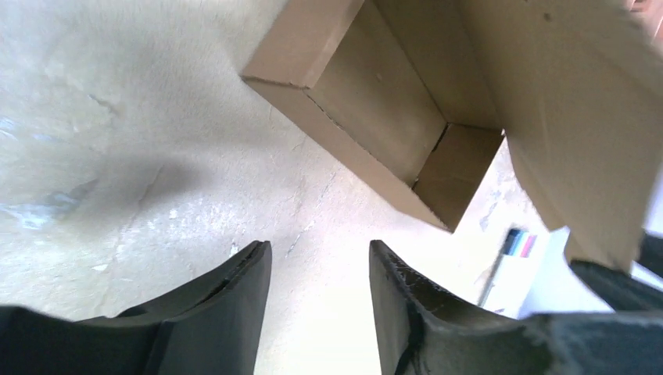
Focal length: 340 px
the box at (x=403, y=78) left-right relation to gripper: right
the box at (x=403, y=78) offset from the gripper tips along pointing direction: 14 cm
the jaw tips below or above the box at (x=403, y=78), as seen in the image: below
